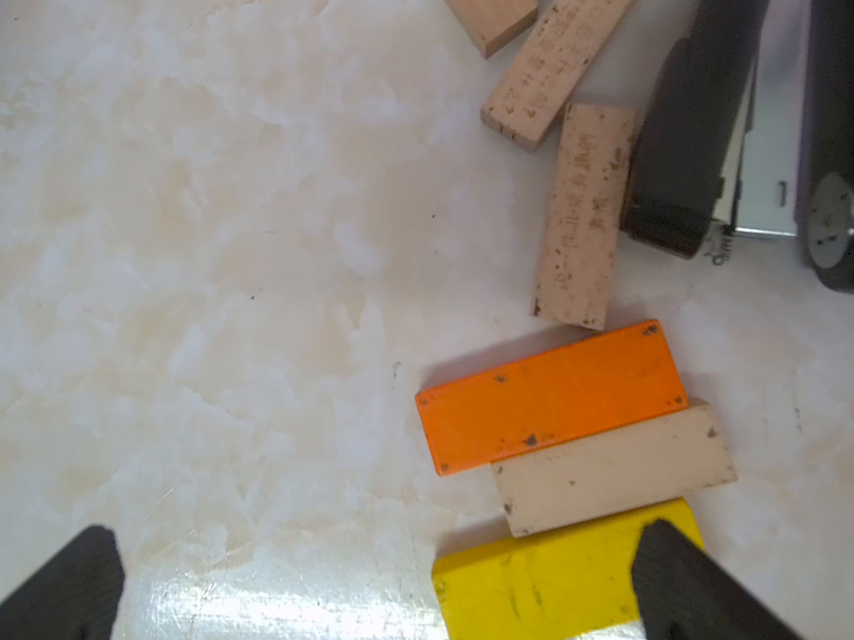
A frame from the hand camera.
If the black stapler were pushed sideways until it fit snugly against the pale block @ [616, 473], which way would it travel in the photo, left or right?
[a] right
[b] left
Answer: [b] left
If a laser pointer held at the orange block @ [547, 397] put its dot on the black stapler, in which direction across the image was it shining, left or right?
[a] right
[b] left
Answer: [a] right
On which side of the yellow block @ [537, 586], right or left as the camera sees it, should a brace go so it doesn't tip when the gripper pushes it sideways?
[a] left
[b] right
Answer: [b] right
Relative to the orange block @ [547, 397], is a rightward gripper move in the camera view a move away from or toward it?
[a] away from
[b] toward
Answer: [b] toward
